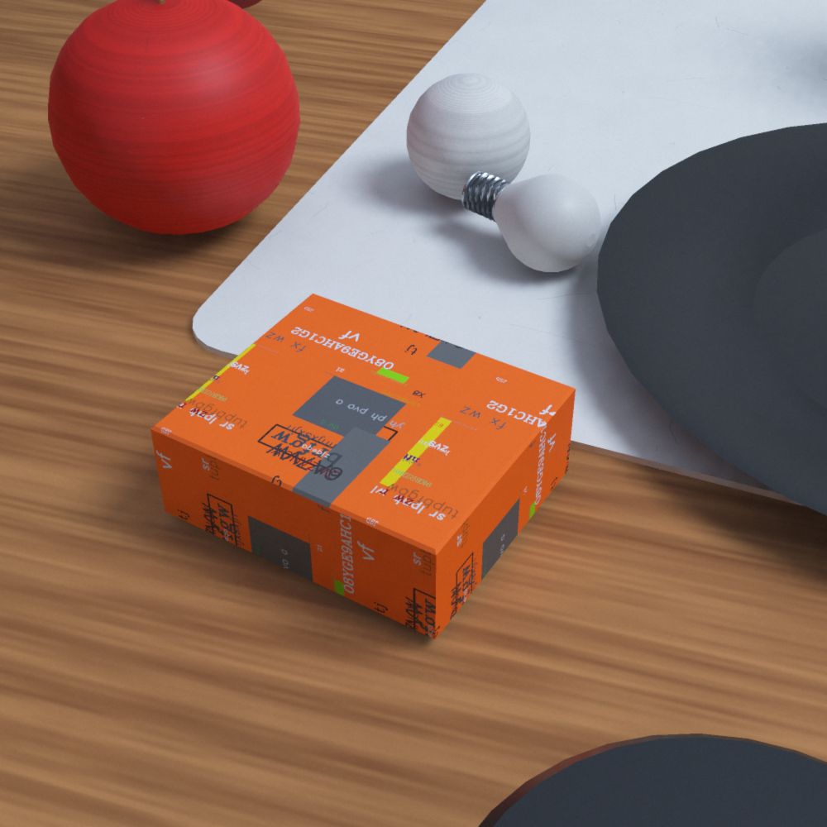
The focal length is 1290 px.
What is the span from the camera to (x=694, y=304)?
1.266ft

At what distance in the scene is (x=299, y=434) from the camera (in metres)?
0.311

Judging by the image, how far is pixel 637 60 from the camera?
1.776 ft

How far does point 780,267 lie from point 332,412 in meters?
0.173

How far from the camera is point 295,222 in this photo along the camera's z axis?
443 mm

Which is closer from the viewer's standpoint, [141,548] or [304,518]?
[304,518]

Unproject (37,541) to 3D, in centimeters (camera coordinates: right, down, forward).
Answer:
(-9.6, 3.3, 32.8)

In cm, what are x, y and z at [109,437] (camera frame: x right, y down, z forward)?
(-8.5, 0.7, 35.9)

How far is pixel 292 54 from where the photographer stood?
553mm

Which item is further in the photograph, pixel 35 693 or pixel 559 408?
pixel 559 408

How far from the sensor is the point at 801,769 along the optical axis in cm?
14.5

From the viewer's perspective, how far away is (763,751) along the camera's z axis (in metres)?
0.147

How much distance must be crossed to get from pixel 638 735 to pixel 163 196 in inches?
8.69

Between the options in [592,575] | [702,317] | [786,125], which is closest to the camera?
[592,575]

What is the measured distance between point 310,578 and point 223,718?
4.2 centimetres

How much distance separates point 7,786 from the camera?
0.894ft

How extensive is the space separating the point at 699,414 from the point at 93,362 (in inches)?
7.00

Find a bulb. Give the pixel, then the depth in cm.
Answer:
[538, 217], 39.8 cm
